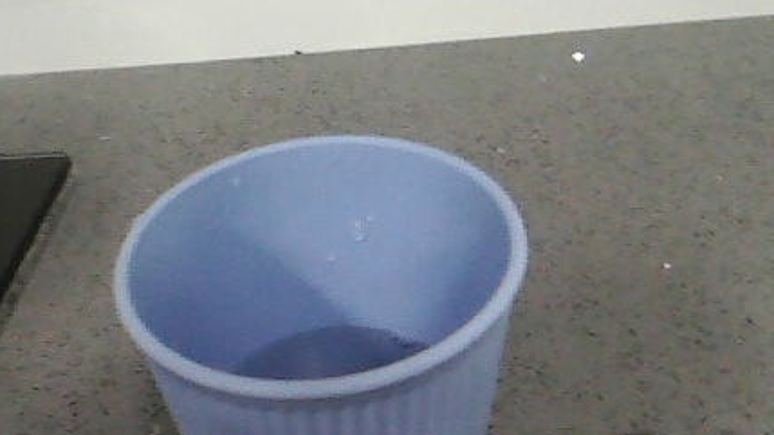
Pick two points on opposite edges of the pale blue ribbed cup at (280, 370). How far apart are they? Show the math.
Real size ≈ 7.2 cm
Edge pixels: (132, 336), (487, 418)
Apparent size = √((487 − 132)² + (418 − 336)²) = 364 px
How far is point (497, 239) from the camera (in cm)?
17.9
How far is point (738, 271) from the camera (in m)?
0.312
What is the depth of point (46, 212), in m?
0.393
